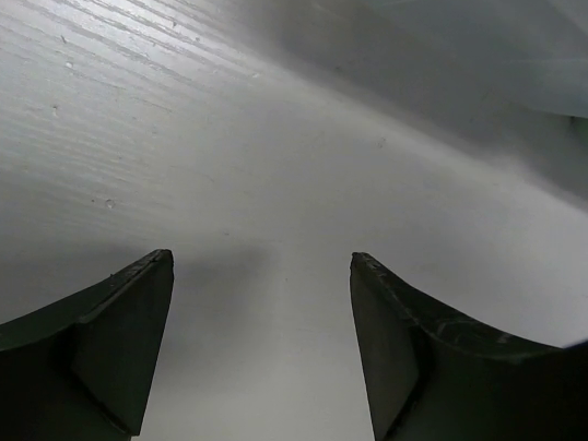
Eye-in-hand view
Report the depth value at pixel (196, 183). Tell me briefly. Roughly 19.3 cm.
Tell me the distance between pixel (389, 326) and pixel (95, 193). Tell me briefly. Roughly 13.3 cm in a straight line.
Which is nearest the camera out of pixel (161, 276) and pixel (389, 326)? Answer in a sentence. Pretty sure it's pixel (389, 326).
So how far away from us is pixel (253, 388) in this picture? Tell me briefly. Depth: 23.8 cm.
